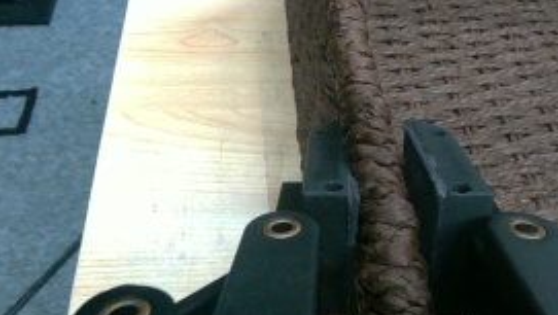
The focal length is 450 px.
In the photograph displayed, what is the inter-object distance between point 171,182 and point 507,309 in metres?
0.170

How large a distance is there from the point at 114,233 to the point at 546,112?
218 mm

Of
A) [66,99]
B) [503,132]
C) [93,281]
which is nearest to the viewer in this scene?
[93,281]

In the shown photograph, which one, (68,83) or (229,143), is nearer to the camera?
(229,143)

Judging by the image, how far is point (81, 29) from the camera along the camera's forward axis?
1.138 meters

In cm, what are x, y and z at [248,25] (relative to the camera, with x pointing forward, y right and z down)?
(27.0, -1.8, -7.9)

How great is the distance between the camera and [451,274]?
78 millimetres

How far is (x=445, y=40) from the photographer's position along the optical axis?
0.810 ft

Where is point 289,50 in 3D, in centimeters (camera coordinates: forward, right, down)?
(25.2, 0.6, -6.0)

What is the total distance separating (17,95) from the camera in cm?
103.0

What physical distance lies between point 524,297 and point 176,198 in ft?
0.551

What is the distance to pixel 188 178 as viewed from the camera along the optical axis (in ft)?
0.695

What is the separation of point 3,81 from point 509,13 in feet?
3.565

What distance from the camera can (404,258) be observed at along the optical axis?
7.7 cm

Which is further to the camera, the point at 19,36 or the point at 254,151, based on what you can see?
the point at 19,36

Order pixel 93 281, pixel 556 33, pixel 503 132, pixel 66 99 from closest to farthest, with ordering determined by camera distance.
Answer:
pixel 93 281 < pixel 503 132 < pixel 556 33 < pixel 66 99

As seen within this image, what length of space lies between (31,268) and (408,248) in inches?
34.73

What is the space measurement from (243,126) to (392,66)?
0.085 m

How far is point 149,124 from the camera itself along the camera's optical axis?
9.02 inches

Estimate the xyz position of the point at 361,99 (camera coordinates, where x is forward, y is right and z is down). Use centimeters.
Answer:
(10.2, 1.9, -1.3)

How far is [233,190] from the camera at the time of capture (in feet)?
0.682

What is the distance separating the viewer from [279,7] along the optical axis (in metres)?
0.279

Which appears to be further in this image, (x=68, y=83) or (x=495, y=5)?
(x=68, y=83)
